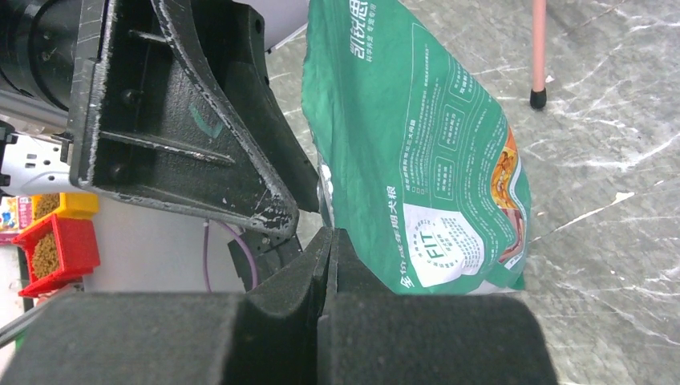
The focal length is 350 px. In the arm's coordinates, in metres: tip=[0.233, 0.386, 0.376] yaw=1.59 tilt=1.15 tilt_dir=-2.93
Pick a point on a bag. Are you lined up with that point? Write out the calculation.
Bag: pixel (428, 204)
Going straight down, the gripper lands at: (362, 242)
Gap right in the picture ≈ 0.026 m
Gap up in the picture ≈ 0.031 m
Picture right, in the arm's axes = (cos(yaw), sin(yaw)) = (cos(1.59), sin(1.59)) = (-0.019, 1.000)
Picture up, in the arm's axes = (-sin(yaw), cos(yaw)) = (-1.000, -0.019)
Move = gap right × picture right + gap up × picture up = 0.026 × (-0.019, 1.000) + 0.031 × (-1.000, -0.019) = (-0.031, 0.025) m
Target = tip + move = (0.233, 0.386) + (-0.031, 0.025) = (0.202, 0.411) m
Length of the move = √((-0.031)² + 0.025²) = 0.040 m
Lined up (within 0.02 m)? 0.040 ≥ 0.02, so no
